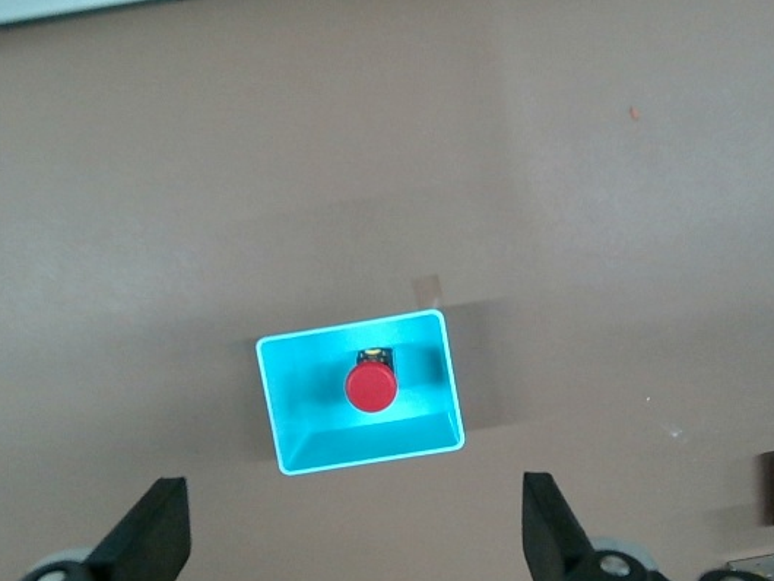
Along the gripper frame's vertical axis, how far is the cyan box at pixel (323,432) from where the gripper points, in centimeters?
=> Down: 10.3 centimetres
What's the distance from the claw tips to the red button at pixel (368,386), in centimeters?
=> About 24.9 centimetres
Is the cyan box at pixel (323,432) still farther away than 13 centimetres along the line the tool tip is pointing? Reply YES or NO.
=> YES
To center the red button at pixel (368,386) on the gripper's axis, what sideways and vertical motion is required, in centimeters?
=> Left: 0.9 centimetres and down: 4.0 centimetres
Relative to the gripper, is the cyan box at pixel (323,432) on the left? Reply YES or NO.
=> YES
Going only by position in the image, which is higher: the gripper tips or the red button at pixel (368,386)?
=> The red button at pixel (368,386)
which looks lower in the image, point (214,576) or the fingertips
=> Point (214,576)
